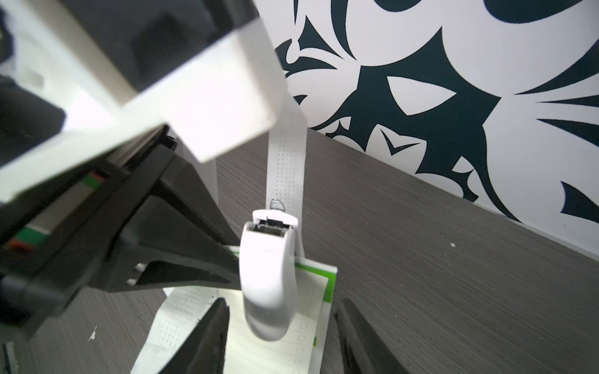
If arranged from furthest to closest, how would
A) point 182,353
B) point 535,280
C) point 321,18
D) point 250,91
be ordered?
point 321,18
point 535,280
point 182,353
point 250,91

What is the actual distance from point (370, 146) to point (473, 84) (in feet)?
0.718

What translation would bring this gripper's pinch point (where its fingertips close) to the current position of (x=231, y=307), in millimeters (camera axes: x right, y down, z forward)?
(-36, 17, 33)

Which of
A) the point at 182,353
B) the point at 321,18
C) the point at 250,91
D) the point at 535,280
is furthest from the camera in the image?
the point at 321,18

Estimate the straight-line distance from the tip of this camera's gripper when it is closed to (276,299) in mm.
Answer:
14

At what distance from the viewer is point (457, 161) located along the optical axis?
40.9 centimetres

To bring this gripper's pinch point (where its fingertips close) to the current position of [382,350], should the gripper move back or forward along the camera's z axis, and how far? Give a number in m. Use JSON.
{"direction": "back", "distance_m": 0.037}

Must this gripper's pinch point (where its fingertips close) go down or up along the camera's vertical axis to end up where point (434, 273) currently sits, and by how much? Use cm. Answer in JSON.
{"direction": "down", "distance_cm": 8.1}

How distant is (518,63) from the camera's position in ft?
0.933

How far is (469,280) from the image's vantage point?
0.334 metres

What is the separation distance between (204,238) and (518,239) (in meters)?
0.515

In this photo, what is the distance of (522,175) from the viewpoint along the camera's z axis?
1.164 ft

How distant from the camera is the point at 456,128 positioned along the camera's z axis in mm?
379

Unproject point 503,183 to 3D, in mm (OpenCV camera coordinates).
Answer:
(391, -10, 379)

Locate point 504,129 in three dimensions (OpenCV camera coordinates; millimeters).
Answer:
(347, -88, 334)

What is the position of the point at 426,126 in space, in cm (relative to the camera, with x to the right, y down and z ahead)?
(27.1, -11.4, 41.2)

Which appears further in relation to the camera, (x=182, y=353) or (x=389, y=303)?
(x=389, y=303)

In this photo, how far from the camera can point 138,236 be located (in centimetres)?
7.9

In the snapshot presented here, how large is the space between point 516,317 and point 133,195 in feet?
1.565

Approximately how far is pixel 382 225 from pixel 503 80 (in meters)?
0.270

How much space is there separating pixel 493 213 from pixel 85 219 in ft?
1.834

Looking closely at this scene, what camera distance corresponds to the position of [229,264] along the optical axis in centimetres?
10.7

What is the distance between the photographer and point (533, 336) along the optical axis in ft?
0.941

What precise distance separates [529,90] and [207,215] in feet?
1.461

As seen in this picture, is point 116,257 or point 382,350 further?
point 116,257

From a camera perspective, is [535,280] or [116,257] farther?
[535,280]

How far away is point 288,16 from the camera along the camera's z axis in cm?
45.9
